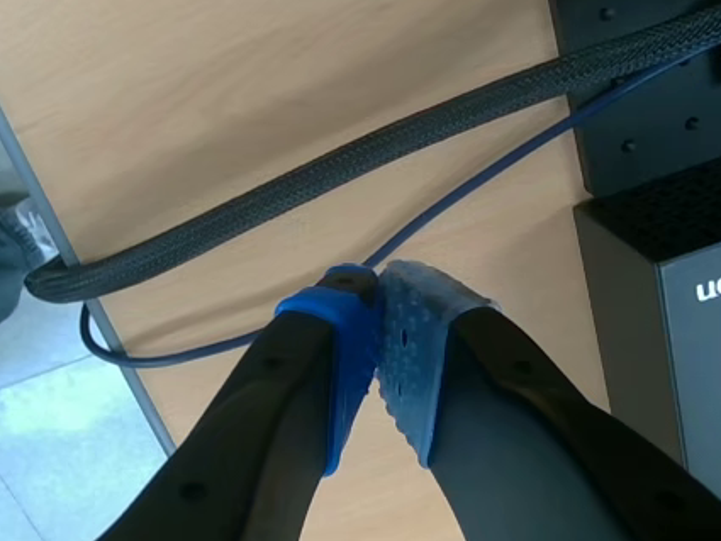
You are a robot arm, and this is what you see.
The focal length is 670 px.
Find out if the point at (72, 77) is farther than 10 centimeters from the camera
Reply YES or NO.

YES

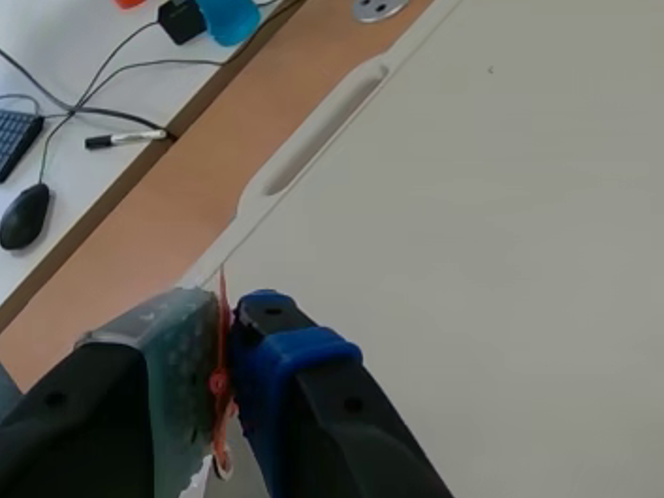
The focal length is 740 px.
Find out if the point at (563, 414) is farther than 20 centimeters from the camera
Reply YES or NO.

YES

